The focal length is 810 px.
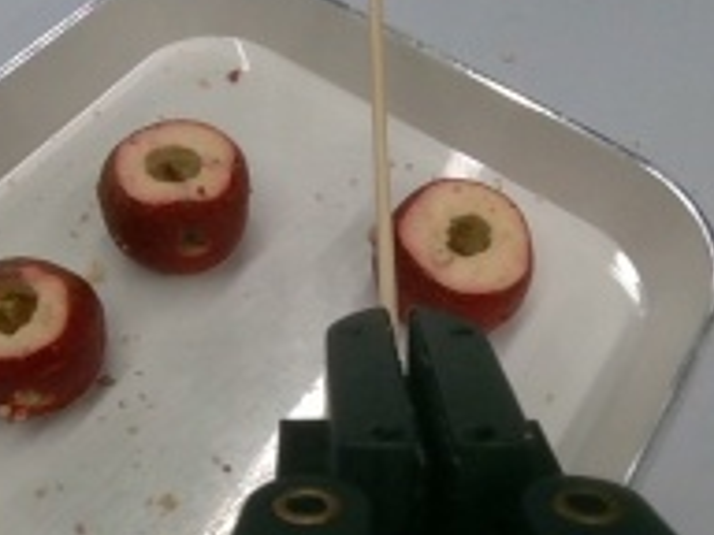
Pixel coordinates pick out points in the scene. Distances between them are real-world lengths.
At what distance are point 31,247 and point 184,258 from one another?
3.5 cm

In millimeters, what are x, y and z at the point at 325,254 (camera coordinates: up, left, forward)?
(3, 7, 174)

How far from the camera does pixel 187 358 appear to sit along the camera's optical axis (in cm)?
15.6

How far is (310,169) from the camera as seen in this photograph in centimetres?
18.7

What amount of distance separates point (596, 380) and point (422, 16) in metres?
0.114

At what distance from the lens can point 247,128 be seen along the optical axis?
0.628 ft

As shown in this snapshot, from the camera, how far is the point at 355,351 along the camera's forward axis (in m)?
0.094

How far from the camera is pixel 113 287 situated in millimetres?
163

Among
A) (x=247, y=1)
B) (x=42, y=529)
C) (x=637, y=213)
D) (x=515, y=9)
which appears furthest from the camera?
(x=515, y=9)

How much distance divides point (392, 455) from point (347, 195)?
113mm

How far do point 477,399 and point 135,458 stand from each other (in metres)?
0.084

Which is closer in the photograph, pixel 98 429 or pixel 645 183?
pixel 98 429

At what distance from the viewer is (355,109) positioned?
19.9 centimetres

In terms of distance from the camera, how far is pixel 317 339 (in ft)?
0.530

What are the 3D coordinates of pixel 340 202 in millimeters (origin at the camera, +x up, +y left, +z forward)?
(14, 4, 182)

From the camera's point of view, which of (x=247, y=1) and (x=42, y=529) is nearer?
(x=42, y=529)

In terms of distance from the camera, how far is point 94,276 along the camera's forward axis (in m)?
0.163

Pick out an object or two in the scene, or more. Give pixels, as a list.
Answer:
- thin wooden skewer (381, 124)
